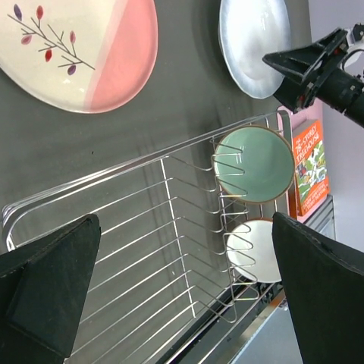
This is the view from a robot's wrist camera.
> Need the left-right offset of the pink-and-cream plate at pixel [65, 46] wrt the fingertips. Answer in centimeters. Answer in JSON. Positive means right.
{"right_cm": -12.8}
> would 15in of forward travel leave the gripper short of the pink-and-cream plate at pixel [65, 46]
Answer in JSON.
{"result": false}
